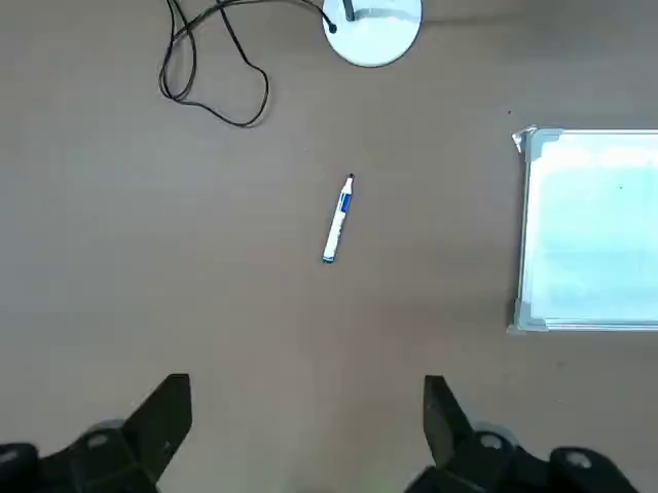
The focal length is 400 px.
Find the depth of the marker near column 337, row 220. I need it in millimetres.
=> 594 millimetres
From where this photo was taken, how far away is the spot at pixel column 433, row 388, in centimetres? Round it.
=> 13 centimetres
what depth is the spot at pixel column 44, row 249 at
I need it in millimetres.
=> 626 millimetres
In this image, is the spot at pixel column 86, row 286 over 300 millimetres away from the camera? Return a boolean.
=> true
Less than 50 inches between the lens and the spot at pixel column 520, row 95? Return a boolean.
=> true
